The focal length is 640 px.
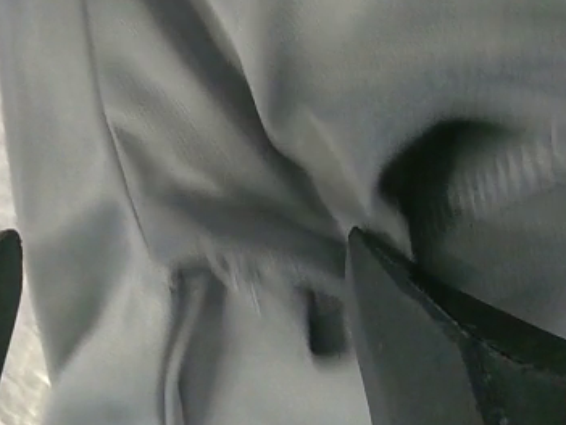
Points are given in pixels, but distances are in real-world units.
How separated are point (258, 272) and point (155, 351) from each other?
5.8cm

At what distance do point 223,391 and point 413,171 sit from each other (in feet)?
0.340

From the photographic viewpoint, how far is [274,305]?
17.2 centimetres

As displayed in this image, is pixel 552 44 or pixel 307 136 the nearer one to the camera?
pixel 552 44

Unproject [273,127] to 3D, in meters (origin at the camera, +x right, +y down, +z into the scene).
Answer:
(-0.003, -0.020, 0.148)

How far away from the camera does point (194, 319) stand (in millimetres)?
186

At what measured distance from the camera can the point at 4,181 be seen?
0.256m

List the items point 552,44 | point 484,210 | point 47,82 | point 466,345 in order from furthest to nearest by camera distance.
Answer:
point 47,82
point 484,210
point 552,44
point 466,345

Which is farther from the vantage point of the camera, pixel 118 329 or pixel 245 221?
pixel 118 329

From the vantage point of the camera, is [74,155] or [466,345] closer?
[466,345]

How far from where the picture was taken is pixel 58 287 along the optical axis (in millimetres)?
211

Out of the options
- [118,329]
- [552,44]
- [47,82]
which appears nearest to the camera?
[552,44]

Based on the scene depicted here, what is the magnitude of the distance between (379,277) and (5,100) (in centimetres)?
14.4

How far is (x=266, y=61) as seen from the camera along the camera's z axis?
142 millimetres

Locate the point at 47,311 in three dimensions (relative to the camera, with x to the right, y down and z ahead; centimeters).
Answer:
(-8.3, 3.5, 21.8)

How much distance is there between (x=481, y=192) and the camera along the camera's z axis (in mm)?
136

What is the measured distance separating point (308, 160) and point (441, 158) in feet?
0.096

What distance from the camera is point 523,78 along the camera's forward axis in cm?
12.0

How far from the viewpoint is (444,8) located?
12.2 cm

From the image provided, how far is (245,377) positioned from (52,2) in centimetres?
12.6

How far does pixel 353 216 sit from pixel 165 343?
0.257ft

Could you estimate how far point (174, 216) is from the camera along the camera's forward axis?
6.21 inches

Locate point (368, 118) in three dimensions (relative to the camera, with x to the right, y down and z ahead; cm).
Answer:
(1.8, -2.0, 13.6)
